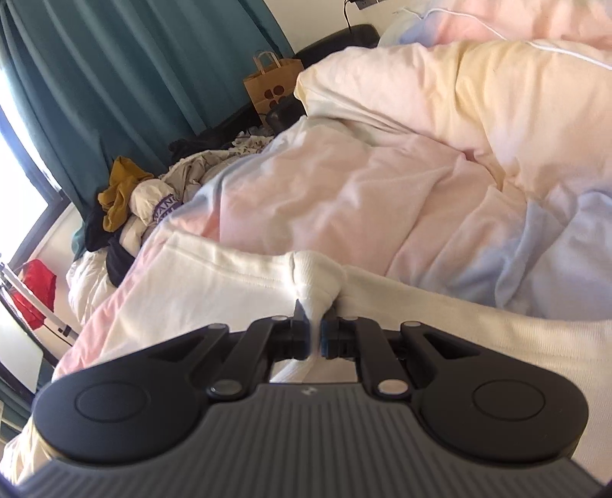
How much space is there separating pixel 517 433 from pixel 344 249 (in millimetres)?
172

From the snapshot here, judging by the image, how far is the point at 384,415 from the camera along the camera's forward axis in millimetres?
48

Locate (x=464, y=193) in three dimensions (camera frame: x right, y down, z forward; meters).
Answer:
(0.125, -0.038, 0.207)

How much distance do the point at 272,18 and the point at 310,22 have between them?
292mm

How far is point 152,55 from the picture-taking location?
39.69 inches

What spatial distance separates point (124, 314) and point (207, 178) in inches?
27.12

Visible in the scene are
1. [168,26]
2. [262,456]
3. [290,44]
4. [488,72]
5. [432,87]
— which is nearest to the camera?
[262,456]

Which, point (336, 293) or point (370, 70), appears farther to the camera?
point (370, 70)

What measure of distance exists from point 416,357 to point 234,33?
5.603 ft

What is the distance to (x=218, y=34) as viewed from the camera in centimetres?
118.2

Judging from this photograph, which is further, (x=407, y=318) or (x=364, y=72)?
(x=364, y=72)

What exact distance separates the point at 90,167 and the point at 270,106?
0.884 metres

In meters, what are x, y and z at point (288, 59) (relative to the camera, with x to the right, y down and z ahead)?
(-0.106, -0.844, 1.146)

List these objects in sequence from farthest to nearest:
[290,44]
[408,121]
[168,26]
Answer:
[290,44] > [168,26] > [408,121]

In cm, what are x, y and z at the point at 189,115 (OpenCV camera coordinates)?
(-60.2, -61.0, 121.6)

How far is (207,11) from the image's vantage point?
1.098 m

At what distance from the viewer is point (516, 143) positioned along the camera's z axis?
178 millimetres

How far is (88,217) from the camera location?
87.2cm

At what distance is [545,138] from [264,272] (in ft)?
0.753

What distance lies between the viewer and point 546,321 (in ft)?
0.330

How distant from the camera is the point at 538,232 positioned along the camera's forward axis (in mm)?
145

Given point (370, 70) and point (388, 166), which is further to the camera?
point (370, 70)

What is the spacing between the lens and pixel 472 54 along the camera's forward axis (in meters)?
0.212
